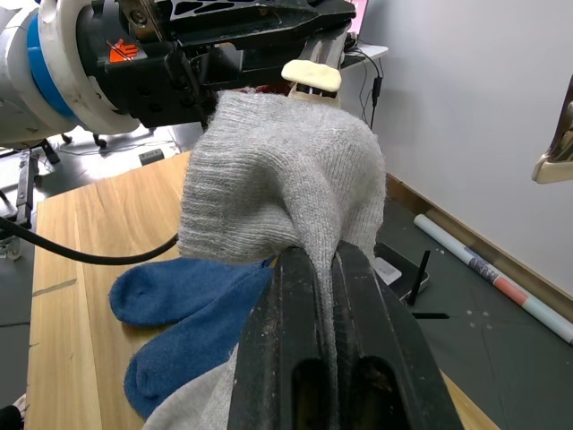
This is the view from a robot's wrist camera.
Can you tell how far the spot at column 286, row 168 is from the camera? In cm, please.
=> 9.3 cm
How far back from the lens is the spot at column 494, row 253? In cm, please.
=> 106.7 cm
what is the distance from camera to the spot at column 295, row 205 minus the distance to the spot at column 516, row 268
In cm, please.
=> -92.4 cm
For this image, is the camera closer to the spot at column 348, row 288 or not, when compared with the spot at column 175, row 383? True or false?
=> true
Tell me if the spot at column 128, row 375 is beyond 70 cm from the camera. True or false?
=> false
